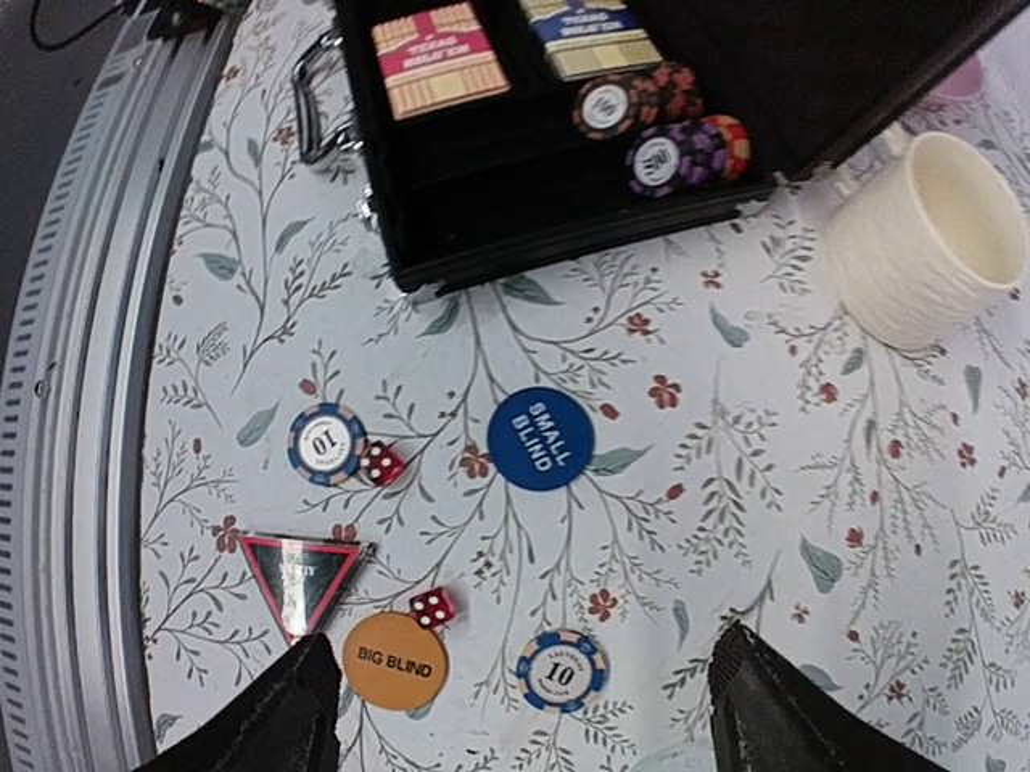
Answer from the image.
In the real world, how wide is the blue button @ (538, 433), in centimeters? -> The blue button @ (538, 433) is roughly 4.8 cm across.
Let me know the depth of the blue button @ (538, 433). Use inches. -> The blue button @ (538, 433) sits 9.9 in from the camera.
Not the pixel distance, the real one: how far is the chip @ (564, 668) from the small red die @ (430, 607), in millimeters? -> The segment joining the chip @ (564, 668) and the small red die @ (430, 607) has a length of 66 mm.
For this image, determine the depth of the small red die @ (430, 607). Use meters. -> From the viewpoint of this photo, the small red die @ (430, 607) is 0.219 m away.
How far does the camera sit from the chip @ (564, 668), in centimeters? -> Seen from the camera, the chip @ (564, 668) lies at a depth of 22.2 cm.
